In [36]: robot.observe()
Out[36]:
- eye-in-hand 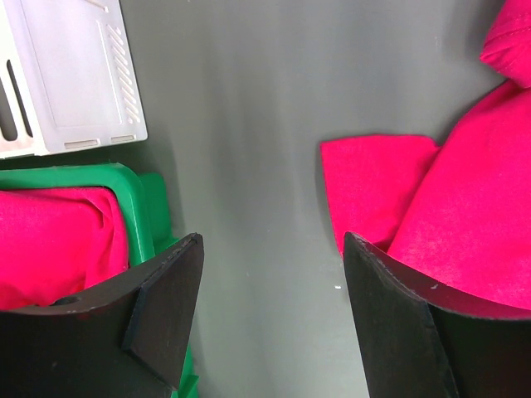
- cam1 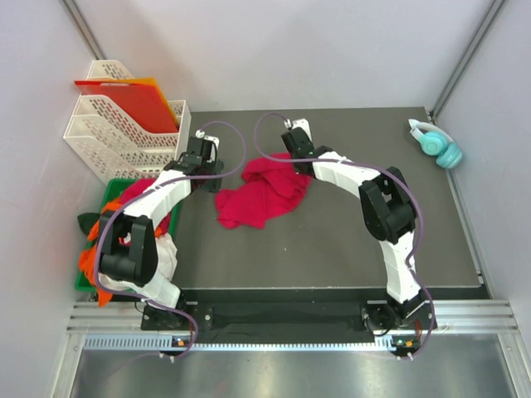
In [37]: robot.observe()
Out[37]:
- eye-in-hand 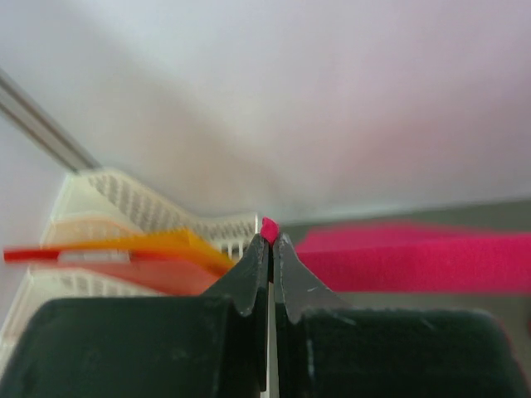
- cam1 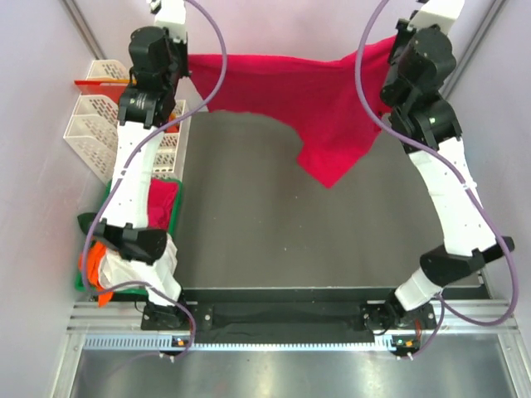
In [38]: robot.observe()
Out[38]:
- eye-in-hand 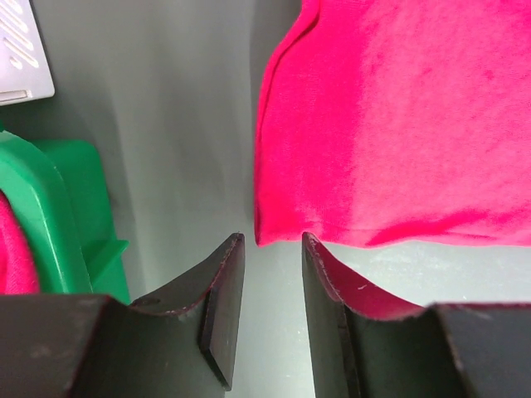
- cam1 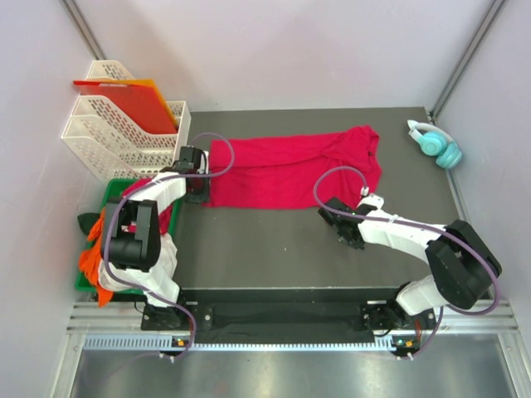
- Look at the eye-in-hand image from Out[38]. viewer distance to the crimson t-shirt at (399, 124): 14.4 centimetres.
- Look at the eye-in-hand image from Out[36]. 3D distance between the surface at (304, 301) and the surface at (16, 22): 23.3 centimetres.
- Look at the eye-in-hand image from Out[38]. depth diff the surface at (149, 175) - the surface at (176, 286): 7.3 centimetres.
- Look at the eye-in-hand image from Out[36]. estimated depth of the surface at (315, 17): 19.5 centimetres.
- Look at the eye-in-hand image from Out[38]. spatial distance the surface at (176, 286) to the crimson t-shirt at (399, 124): 11.6 centimetres.
